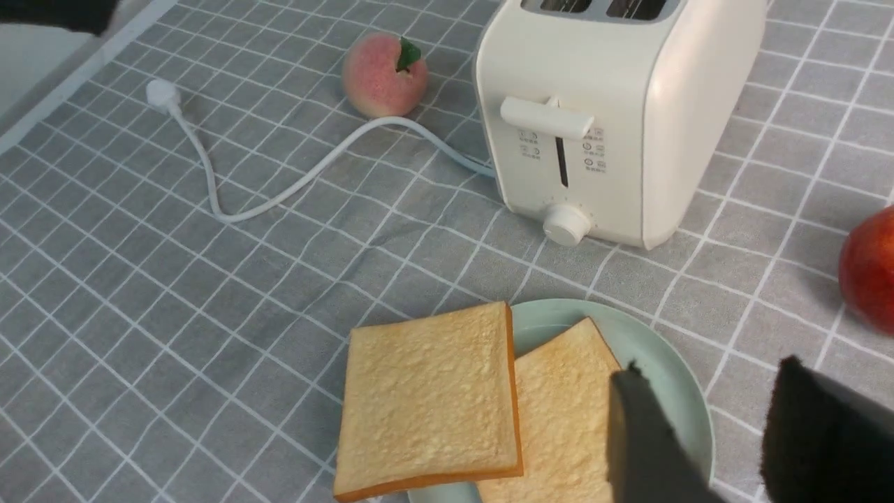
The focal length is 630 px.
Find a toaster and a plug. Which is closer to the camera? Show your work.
Toaster: at (610, 77), depth ≈ 34.8 cm
Plug: at (163, 95), depth ≈ 69.8 cm
Compare the depths: 34.8 < 69.8
Closer to the camera: toaster
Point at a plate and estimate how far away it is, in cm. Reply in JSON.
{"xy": [545, 316], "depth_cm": 44.9}
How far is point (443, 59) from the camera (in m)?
0.667
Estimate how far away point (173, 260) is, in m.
0.596
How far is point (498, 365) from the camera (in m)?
0.406
